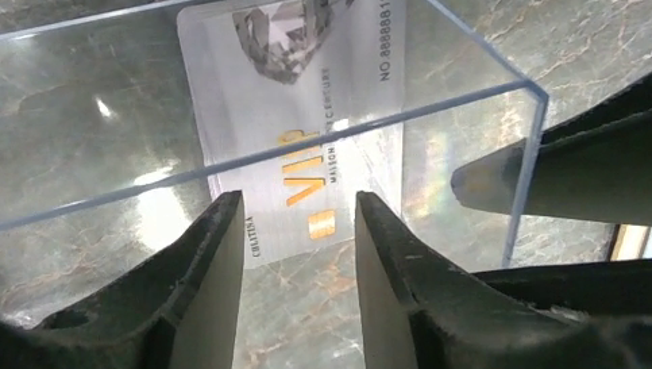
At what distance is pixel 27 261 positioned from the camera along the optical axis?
0.17 m

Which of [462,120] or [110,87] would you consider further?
[462,120]

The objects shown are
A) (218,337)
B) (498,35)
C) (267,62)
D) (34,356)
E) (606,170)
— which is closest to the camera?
(34,356)

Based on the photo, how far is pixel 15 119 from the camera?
0.14m

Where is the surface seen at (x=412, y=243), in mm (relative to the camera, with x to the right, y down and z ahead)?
(15, 10, 108)

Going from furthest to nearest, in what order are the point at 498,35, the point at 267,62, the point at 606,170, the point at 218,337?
the point at 498,35
the point at 267,62
the point at 606,170
the point at 218,337

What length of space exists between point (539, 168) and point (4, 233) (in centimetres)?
14.0

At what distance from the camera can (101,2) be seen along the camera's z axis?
0.419 feet

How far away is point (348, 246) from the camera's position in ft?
0.71

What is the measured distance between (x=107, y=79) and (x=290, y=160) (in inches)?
2.29

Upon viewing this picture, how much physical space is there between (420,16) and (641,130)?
66mm

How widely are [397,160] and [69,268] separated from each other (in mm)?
107

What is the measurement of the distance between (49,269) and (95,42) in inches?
3.07

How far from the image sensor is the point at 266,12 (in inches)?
5.30

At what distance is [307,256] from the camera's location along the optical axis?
0.690 feet

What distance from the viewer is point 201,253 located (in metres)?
0.10

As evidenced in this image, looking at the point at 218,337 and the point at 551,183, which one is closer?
the point at 218,337

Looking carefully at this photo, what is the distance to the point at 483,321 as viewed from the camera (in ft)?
0.24

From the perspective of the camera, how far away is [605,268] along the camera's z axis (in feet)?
0.34

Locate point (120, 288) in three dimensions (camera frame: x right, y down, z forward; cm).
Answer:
(-3.0, 1.5, 8.7)

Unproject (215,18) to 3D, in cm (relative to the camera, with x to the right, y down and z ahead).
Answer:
(-2.6, -3.9, 13.3)

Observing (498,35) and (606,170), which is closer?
(606,170)
